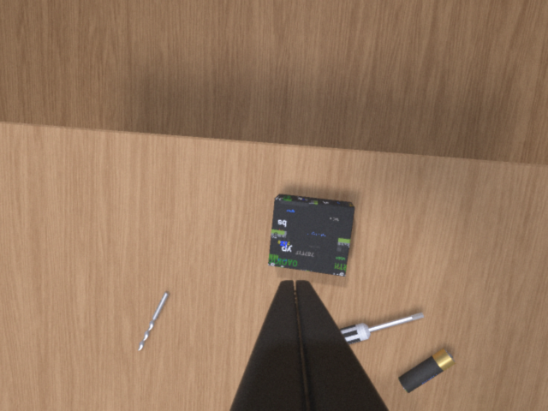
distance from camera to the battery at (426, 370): 28cm.
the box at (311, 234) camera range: 25cm.
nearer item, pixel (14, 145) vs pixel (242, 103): Pixel (14, 145).
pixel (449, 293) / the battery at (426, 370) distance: 7cm.
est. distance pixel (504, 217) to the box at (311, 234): 16cm.
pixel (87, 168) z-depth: 31cm.
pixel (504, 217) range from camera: 26cm.
